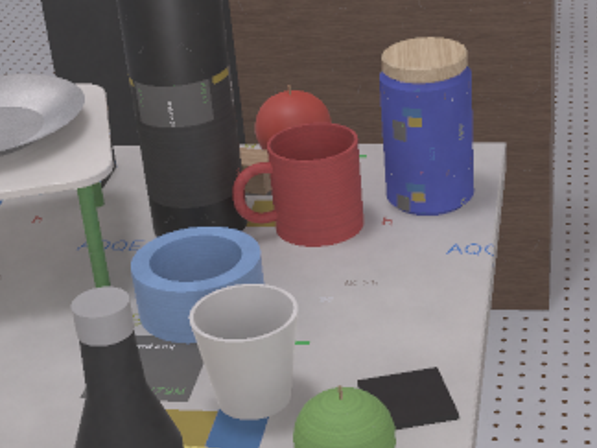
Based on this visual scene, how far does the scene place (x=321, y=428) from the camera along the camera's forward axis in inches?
34.20

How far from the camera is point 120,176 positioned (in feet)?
4.46

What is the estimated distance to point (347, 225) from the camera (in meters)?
1.19

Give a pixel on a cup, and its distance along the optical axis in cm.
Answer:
[255, 362], 94.3 cm

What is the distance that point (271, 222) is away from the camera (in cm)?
120.9

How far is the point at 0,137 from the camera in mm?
1164

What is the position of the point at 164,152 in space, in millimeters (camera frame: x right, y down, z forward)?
(-116, -62, 1173)

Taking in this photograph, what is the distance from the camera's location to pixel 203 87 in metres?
1.15

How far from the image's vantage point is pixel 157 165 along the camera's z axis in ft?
3.88

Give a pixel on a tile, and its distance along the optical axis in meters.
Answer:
(413, 397), 0.975 meters

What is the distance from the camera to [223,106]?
117.1 centimetres

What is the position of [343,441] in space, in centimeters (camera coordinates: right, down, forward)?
(2.9, 13.9, 86.3)
